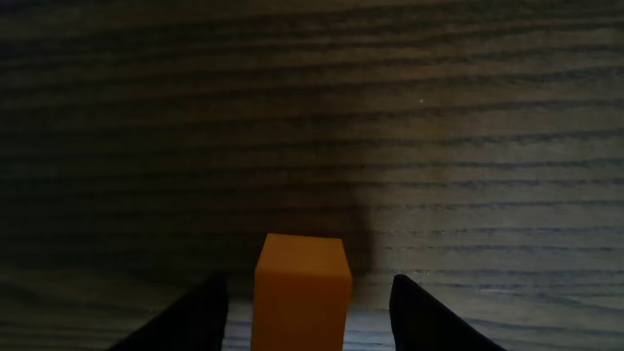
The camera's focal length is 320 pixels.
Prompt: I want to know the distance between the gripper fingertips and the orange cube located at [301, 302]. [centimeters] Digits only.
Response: 1.7

